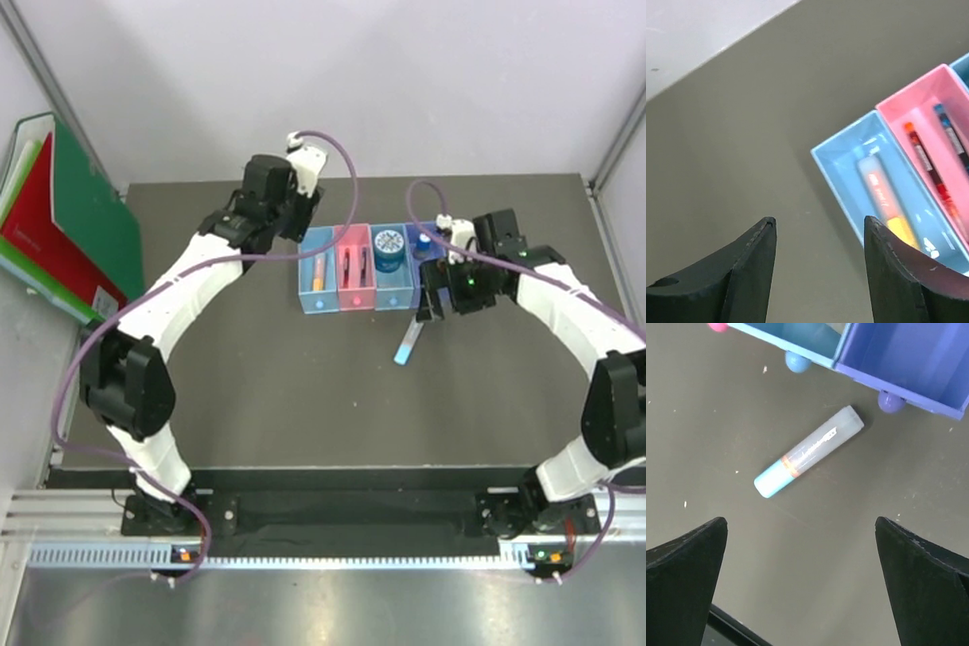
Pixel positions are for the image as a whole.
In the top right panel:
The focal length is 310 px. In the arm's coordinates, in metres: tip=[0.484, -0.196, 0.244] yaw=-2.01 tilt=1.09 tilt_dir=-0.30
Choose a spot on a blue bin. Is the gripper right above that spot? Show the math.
Blue bin: at (963, 61)
Where the gripper would land: (867, 238)
Offset right in the picture ~ 0.101 m
Offset up in the picture ~ 0.156 m
Picture right, in the arm's axes = (cos(yaw), sin(yaw)) = (cos(-2.01), sin(-2.01)) = (-0.425, -0.905)
Picture up, in the arm's axes = (-sin(yaw), cos(yaw)) = (0.905, -0.425)
Move = offset right * picture right + offset up * picture up = 0.101 * (-0.425, -0.905) + 0.156 * (0.905, -0.425) = (0.098, -0.158) m
New position = tip + move = (0.484, -0.196) + (0.098, -0.158) = (0.582, -0.354) m
Length of the move = sqrt(0.098**2 + (-0.158)**2) = 0.186 m
Lined up (within 0.02 m)? 0.186 >= 0.02, so no
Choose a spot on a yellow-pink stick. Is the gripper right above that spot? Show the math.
Yellow-pink stick: at (883, 199)
Where the gripper would land: (867, 238)
Offset right in the picture ~ 0.021 m
Offset up in the picture ~ 0.041 m
Picture right, in the arm's axes = (cos(yaw), sin(yaw)) = (cos(-2.01), sin(-2.01)) = (-0.425, -0.905)
Picture up, in the arm's axes = (-sin(yaw), cos(yaw)) = (0.905, -0.425)
Move = offset right * picture right + offset up * picture up = 0.021 * (-0.425, -0.905) + 0.041 * (0.905, -0.425) = (0.028, -0.036) m
New position = tip + move = (0.484, -0.196) + (0.028, -0.036) = (0.512, -0.232) m
Length of the move = sqrt(0.028**2 + (-0.036)**2) = 0.046 m
Lined up (within 0.02 m)? 0.046 >= 0.02, so no
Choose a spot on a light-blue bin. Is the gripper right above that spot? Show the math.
Light-blue bin: at (839, 164)
Where the gripper would land: (867, 238)
Offset right in the picture ~ -0.030 m
Offset up in the picture ~ 0.085 m
Picture right, in the arm's axes = (cos(yaw), sin(yaw)) = (cos(-2.01), sin(-2.01)) = (-0.425, -0.905)
Picture up, in the arm's axes = (-sin(yaw), cos(yaw)) = (0.905, -0.425)
Move = offset right * picture right + offset up * picture up = -0.030 * (-0.425, -0.905) + 0.085 * (0.905, -0.425) = (0.090, -0.009) m
New position = tip + move = (0.484, -0.196) + (0.090, -0.009) = (0.574, -0.205) m
Length of the move = sqrt(0.090**2 + (-0.009)**2) = 0.090 m
Lined up (within 0.02 m)? 0.090 >= 0.02, so no
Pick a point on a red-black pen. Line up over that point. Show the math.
Red-black pen: at (926, 162)
Where the gripper would land: (867, 238)
Offset right in the picture ~ 0.068 m
Offset up in the picture ~ 0.079 m
Picture right, in the arm's axes = (cos(yaw), sin(yaw)) = (cos(-2.01), sin(-2.01)) = (-0.425, -0.905)
Picture up, in the arm's axes = (-sin(yaw), cos(yaw)) = (0.905, -0.425)
Move = offset right * picture right + offset up * picture up = 0.068 * (-0.425, -0.905) + 0.079 * (0.905, -0.425) = (0.043, -0.095) m
New position = tip + move = (0.484, -0.196) + (0.043, -0.095) = (0.527, -0.291) m
Length of the move = sqrt(0.043**2 + (-0.095)**2) = 0.104 m
Lined up to begin with (within 0.02 m)? 0.104 >= 0.02, so no
